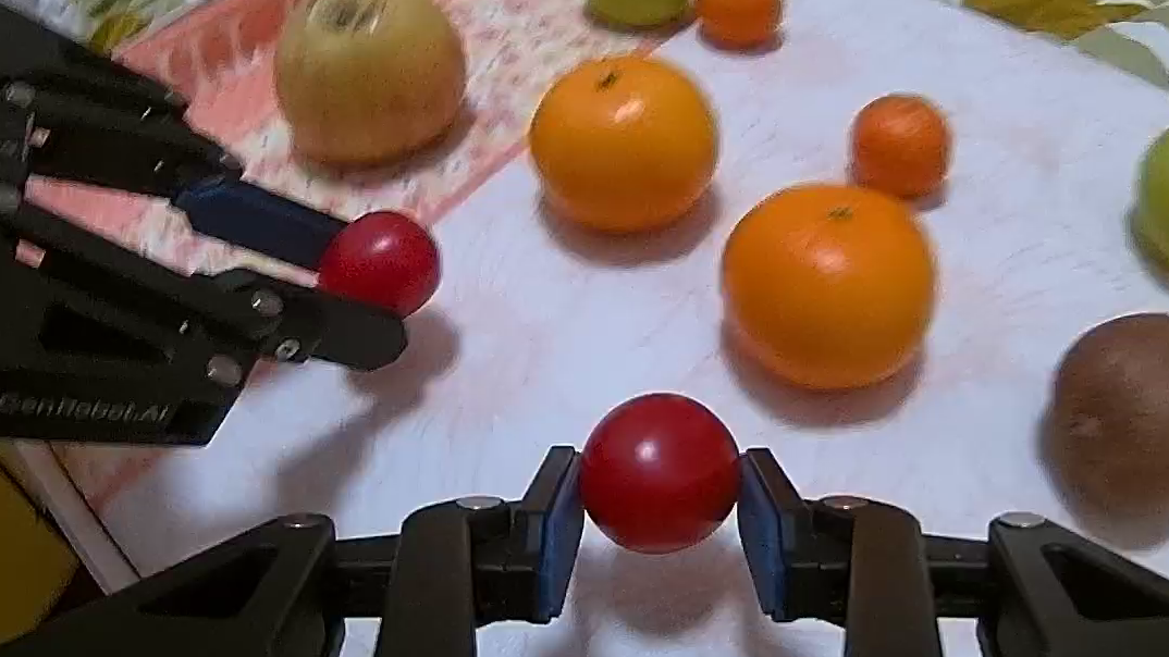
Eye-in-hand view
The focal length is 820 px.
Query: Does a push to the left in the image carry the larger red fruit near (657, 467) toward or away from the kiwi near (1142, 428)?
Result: Away from
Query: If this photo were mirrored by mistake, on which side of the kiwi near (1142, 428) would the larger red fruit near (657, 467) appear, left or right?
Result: Right
